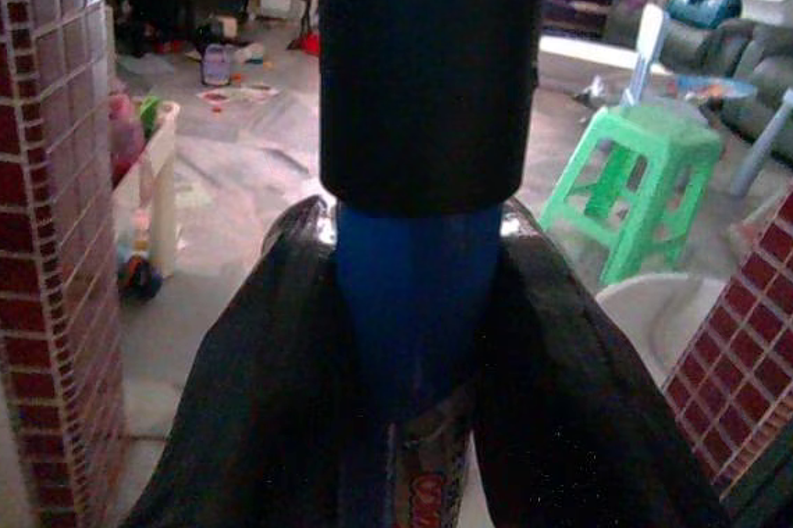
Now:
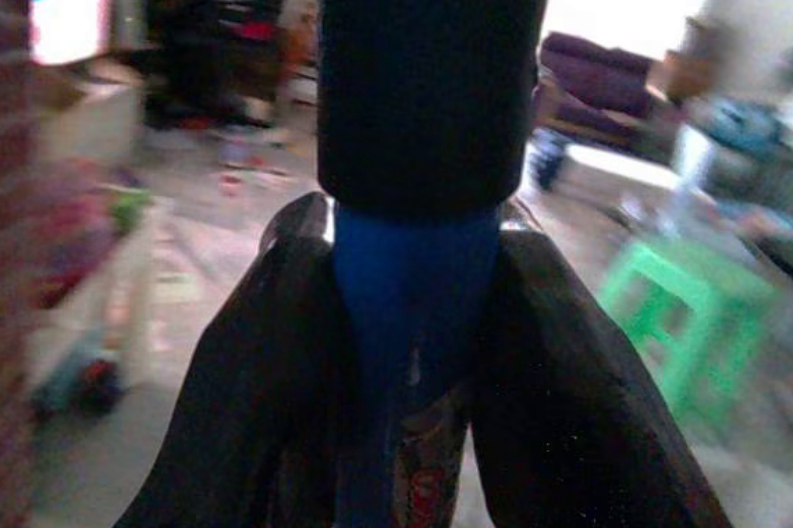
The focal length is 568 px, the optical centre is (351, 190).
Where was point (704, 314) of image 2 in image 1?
[662, 167]
